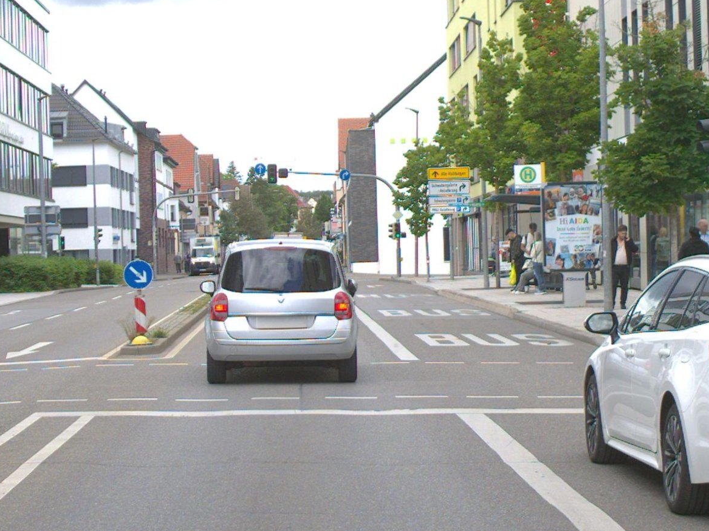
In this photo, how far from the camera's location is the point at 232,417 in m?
18.5

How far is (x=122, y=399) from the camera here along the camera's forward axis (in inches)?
817

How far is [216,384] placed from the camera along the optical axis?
2288 centimetres

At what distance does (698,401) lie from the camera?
36.9ft

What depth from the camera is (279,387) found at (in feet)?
73.2

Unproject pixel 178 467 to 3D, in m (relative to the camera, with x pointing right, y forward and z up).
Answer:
(-1.20, 14.20, -1.37)

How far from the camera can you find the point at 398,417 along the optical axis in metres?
18.5

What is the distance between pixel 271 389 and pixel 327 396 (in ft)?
3.63

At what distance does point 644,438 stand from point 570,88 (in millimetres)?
33136

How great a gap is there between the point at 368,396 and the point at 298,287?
165 centimetres

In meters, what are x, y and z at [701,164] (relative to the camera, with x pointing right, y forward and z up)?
(5.33, 32.14, 1.54)

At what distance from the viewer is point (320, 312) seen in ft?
71.5

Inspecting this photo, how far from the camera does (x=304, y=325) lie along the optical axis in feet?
71.0

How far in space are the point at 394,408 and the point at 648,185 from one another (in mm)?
13871

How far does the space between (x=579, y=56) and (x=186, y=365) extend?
2131 centimetres

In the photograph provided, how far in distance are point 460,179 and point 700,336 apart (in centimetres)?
6795

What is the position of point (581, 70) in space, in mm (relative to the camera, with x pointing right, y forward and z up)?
(4897, 45117, 4201)

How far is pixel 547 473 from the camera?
13967 mm
